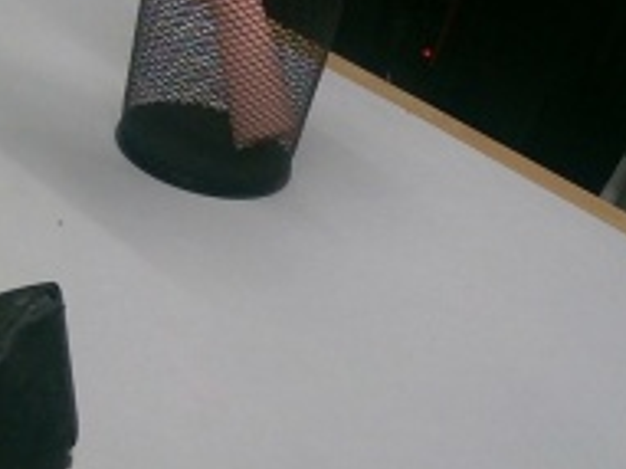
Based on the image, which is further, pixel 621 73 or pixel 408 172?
pixel 621 73

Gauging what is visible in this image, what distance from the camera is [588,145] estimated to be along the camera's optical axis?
1665 mm

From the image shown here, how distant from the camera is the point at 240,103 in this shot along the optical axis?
0.293m

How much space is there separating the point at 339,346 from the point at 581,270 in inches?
6.76

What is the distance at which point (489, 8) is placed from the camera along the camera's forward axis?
177.3 centimetres

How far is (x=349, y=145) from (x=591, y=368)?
187 mm

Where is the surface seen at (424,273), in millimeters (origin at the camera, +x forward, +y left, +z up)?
(312, -49, -17)

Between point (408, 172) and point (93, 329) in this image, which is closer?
point (93, 329)

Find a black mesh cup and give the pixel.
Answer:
(227, 57)

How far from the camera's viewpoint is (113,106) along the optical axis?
0.358 metres

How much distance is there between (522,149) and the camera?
5.753 feet

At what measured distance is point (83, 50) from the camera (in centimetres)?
40.5

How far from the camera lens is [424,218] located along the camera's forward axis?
1.175 feet

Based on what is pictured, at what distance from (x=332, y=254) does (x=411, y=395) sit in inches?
3.24

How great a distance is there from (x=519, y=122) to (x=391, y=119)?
1.382m

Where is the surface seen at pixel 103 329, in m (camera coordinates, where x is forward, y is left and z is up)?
(0.223, 0.065, -0.030)

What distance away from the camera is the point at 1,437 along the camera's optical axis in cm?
7.1
